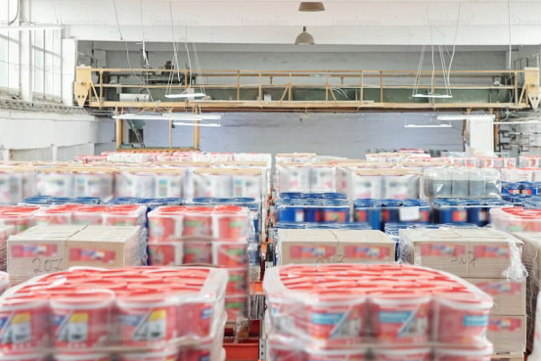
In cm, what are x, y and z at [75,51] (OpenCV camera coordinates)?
(-737, -491, 2423)

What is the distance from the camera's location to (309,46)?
89.0ft

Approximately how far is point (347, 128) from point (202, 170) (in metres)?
17.6

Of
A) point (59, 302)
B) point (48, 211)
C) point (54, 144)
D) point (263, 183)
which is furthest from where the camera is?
point (54, 144)

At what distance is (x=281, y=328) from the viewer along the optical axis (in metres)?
3.13

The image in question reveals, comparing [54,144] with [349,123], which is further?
[349,123]

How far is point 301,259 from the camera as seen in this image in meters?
4.88

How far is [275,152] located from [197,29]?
7.95 m

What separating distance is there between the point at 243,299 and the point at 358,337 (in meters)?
2.86

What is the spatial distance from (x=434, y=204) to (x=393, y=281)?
4.94 metres

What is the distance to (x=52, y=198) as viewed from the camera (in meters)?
8.57

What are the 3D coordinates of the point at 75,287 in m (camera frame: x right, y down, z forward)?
(-0.96, 0.53, 3.19)

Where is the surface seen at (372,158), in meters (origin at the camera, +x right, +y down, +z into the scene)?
(2.84, -0.60, 17.34)

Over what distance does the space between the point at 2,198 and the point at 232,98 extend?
15015 millimetres

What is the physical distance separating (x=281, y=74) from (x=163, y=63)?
614 centimetres

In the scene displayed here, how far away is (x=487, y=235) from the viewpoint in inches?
195

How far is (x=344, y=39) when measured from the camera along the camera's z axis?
2126cm

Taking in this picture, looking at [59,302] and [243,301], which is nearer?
[59,302]

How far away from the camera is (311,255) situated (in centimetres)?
488

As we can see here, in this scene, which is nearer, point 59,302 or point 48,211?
point 59,302

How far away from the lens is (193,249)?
19.1ft

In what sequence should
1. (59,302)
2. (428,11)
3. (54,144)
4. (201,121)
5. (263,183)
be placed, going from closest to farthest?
1. (59,302)
2. (263,183)
3. (428,11)
4. (54,144)
5. (201,121)

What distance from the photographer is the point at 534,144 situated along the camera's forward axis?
80.3 ft
